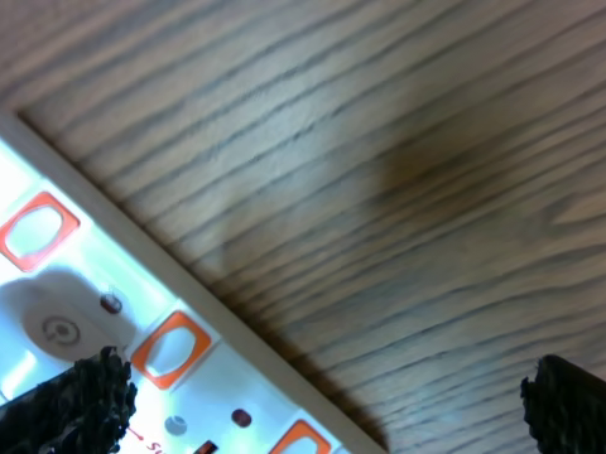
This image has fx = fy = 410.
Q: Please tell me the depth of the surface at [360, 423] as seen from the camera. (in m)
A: The distance between the lens and the surface at [360, 423] is 0.156m.
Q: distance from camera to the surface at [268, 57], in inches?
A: The camera sees the surface at [268, 57] at a depth of 5.2in.
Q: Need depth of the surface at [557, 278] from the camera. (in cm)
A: The surface at [557, 278] is at a depth of 13.6cm.
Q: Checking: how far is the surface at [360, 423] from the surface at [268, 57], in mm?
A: The surface at [360, 423] and the surface at [268, 57] are 136mm apart.
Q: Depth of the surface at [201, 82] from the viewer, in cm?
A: The distance from the camera to the surface at [201, 82] is 13.7cm.
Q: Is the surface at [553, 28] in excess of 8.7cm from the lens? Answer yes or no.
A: Yes
